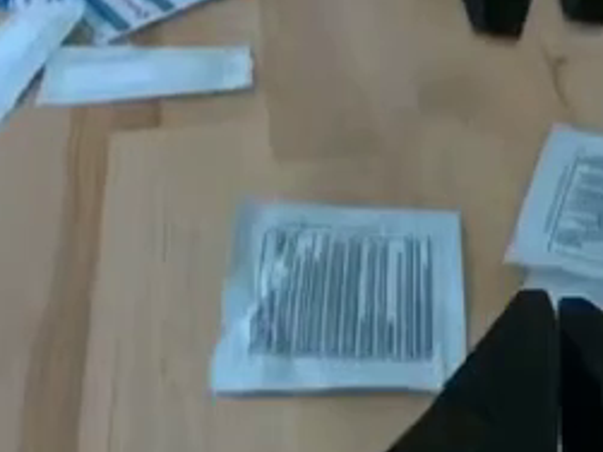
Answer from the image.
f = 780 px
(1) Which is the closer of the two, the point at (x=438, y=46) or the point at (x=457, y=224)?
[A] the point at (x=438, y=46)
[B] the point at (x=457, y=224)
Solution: B
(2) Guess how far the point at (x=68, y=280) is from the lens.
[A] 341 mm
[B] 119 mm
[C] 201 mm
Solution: C
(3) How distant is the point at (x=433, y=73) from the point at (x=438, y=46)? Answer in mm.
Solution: 14 mm
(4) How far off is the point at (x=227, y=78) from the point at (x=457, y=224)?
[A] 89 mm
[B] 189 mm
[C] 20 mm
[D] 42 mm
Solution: A
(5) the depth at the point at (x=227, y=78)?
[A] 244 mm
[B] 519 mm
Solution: A
